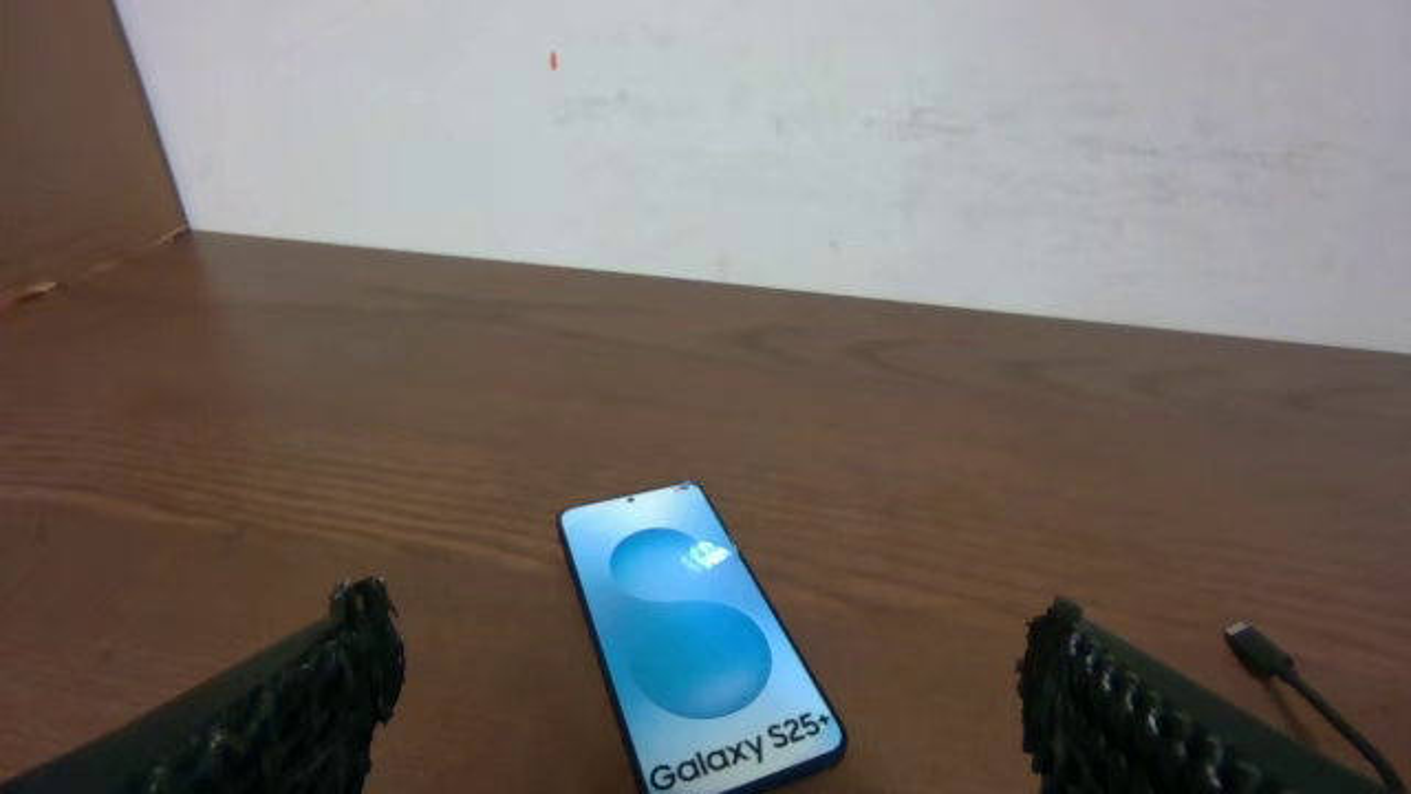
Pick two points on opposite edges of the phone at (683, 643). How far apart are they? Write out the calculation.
Physical span ≈ 7.3 cm
Edges: (602, 669), (774, 615)
Apparent span = √((774 − 602)² + (669 − 615)²) = 180 px
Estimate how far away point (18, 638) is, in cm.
27.6
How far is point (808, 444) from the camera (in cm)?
41.9
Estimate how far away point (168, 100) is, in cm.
58.5
